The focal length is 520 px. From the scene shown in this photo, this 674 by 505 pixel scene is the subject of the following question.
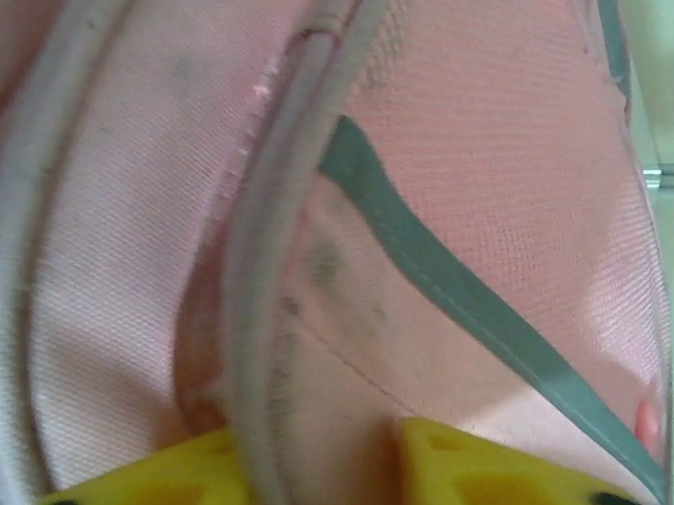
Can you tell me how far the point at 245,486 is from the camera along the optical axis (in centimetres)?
6.9

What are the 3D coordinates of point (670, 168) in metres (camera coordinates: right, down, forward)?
(0.490, -0.124, 0.760)

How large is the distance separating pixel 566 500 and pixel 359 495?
3.0 cm

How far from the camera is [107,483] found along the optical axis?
68mm

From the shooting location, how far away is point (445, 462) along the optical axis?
7.3cm

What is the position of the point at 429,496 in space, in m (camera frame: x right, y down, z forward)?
(0.012, 0.031, 0.066)

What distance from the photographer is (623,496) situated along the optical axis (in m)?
0.065

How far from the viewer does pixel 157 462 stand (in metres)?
0.074

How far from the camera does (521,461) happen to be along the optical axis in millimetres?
73

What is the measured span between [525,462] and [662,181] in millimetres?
839

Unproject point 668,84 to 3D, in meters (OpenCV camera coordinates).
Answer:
(0.401, -0.204, 0.627)

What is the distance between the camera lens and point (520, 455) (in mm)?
75

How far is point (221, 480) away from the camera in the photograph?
0.069 metres

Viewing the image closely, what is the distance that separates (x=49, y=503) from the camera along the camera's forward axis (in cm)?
6.3
